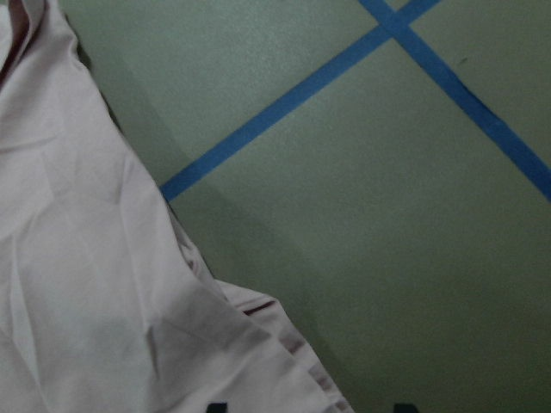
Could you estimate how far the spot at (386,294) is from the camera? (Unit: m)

0.177 m.

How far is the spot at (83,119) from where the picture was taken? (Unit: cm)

22.0 cm.

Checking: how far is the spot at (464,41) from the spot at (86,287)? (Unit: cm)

22.2 cm.

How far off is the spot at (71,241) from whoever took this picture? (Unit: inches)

8.1 in.

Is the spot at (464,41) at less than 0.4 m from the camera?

Yes.

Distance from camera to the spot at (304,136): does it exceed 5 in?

Yes.

